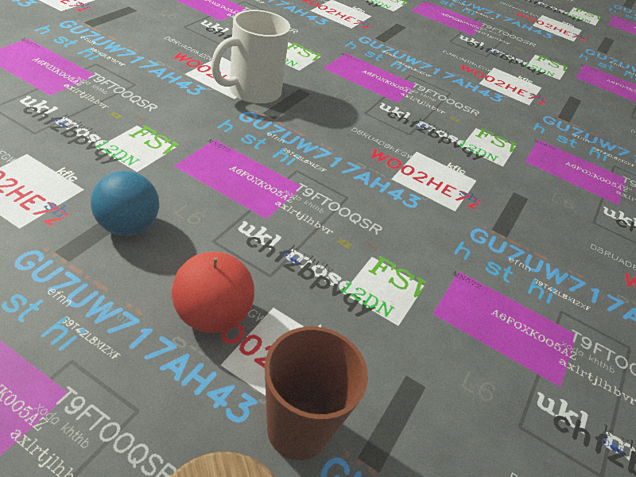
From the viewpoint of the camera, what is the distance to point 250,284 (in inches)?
17.29

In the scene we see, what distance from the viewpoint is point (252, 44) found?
65.2 cm

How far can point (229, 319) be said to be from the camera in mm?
426

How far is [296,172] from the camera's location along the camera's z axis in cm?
62.2

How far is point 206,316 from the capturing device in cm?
41.8

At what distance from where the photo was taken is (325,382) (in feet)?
1.311

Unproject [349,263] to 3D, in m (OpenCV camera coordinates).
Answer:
(0.031, 0.025, 0.537)

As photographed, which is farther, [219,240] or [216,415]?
[219,240]

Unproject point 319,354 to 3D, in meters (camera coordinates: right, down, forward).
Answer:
(0.001, 0.082, 0.387)

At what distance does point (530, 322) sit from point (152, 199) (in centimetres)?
37.1

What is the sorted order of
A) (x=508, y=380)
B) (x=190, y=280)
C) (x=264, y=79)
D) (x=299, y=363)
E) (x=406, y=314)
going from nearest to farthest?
(x=299, y=363), (x=190, y=280), (x=508, y=380), (x=406, y=314), (x=264, y=79)

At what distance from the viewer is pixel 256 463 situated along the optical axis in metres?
0.286

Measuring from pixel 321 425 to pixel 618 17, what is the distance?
120.0 centimetres

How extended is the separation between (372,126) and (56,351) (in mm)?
463

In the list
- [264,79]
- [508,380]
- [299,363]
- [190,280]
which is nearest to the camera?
[299,363]

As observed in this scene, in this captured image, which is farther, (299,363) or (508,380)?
(508,380)

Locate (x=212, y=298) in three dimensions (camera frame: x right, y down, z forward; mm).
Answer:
(-80, 45, 415)

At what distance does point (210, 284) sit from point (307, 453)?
141 millimetres

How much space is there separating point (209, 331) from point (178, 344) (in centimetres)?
3.2

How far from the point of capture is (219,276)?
0.421 meters

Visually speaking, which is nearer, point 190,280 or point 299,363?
point 299,363

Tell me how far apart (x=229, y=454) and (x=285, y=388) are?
118 mm

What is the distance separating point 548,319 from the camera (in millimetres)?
528
